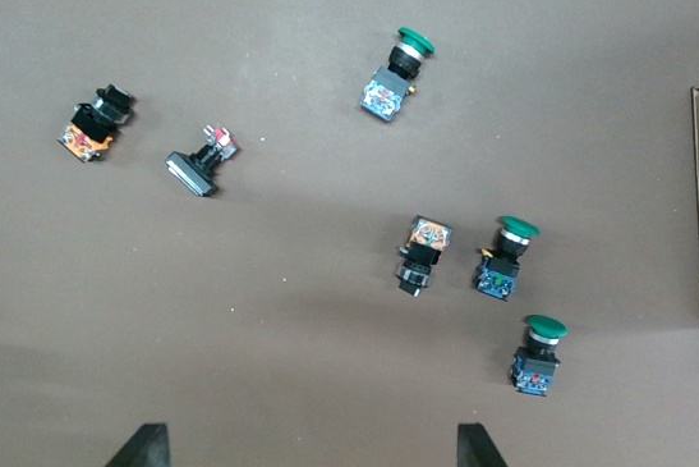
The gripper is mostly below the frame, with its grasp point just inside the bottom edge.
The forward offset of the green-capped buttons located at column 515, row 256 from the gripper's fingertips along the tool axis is 0.324 meters.
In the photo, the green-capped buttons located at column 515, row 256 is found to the right of the gripper.
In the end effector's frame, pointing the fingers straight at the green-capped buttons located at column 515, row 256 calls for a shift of 0.184 meters right and 0.030 meters up.
